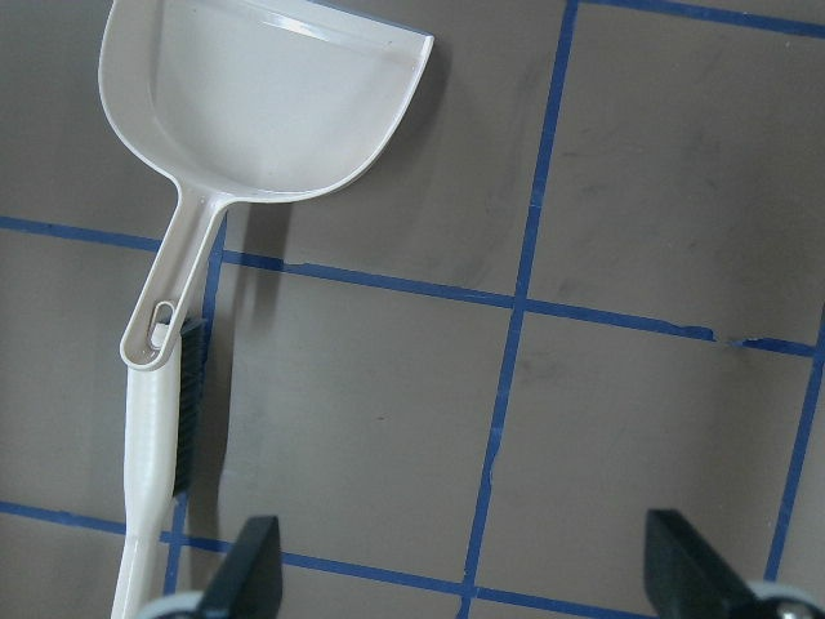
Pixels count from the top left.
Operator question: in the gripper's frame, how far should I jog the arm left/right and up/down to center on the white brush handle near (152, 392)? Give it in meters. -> 0.202 meters to the left, 0.027 meters down
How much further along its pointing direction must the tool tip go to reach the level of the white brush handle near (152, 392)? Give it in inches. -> 10.6 inches
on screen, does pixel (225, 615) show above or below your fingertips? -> below
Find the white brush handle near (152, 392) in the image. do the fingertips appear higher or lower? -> lower
